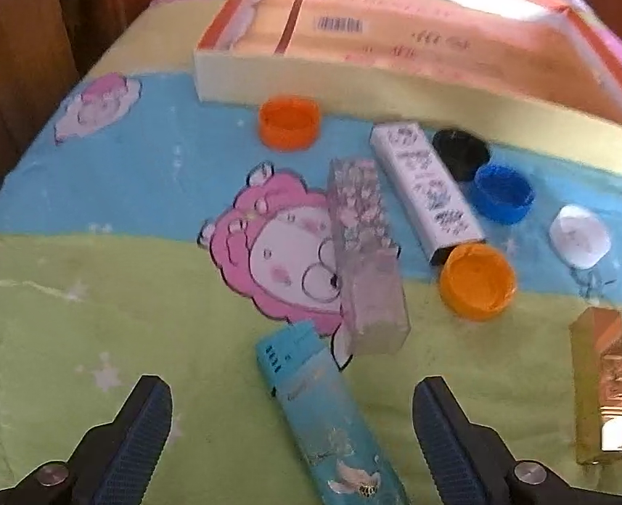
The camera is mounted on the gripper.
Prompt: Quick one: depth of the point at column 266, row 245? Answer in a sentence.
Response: The point at column 266, row 245 sits 7 in from the camera.

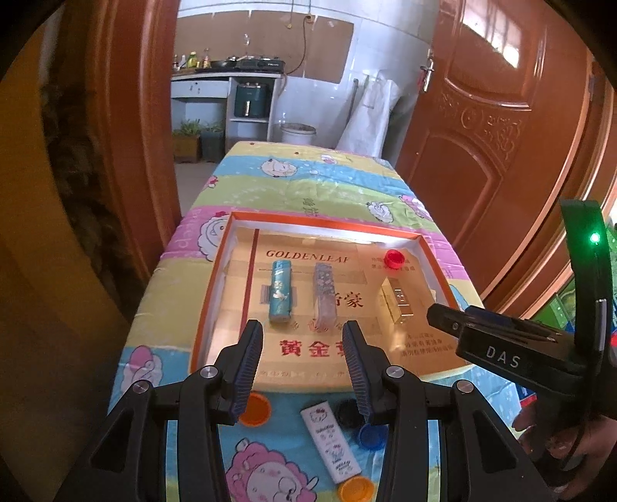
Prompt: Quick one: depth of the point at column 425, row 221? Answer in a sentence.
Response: The point at column 425, row 221 sits 18 in from the camera.

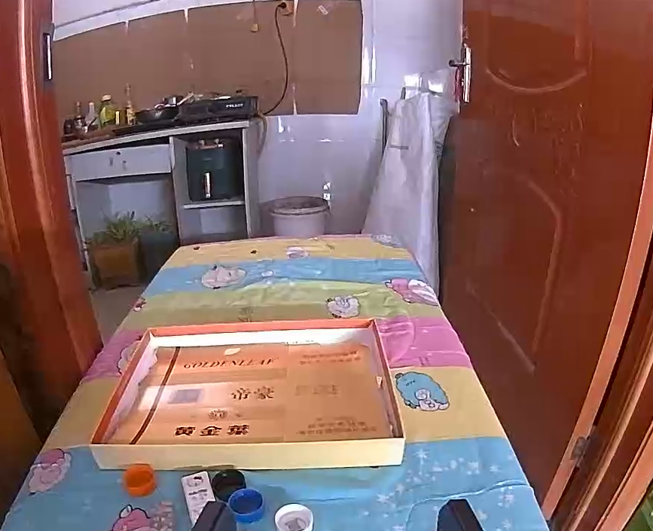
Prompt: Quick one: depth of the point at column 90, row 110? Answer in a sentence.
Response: The point at column 90, row 110 sits 89 in from the camera.

